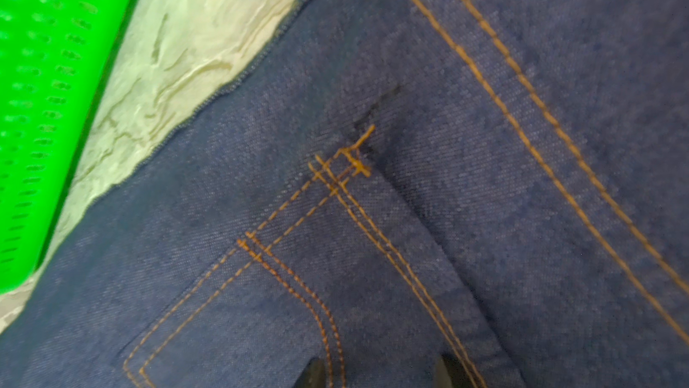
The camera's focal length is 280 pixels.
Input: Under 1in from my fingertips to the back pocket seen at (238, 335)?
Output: no
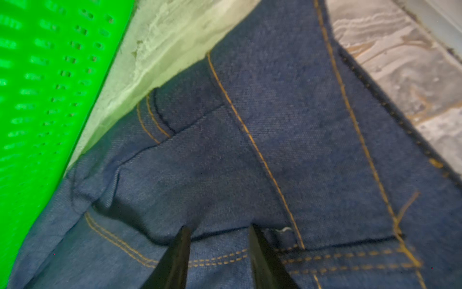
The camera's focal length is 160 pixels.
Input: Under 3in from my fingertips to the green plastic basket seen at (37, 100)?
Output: no
